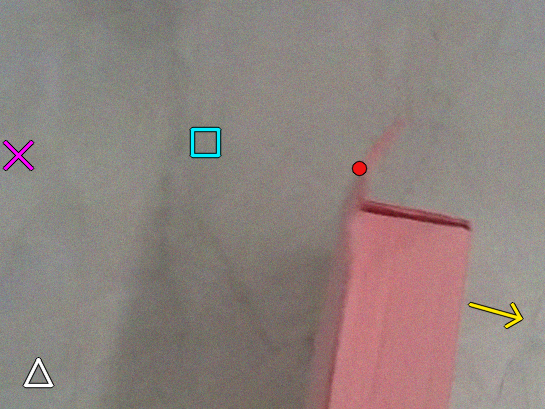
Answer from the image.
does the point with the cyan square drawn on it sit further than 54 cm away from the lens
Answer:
no
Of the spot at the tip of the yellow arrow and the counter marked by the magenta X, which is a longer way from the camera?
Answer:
counter marked by the magenta X
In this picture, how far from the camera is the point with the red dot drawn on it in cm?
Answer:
32.0
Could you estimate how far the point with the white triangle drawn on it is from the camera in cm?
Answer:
30.8
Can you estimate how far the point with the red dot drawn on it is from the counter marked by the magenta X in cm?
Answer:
17.8
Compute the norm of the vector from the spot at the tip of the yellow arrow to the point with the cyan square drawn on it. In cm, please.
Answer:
18.0
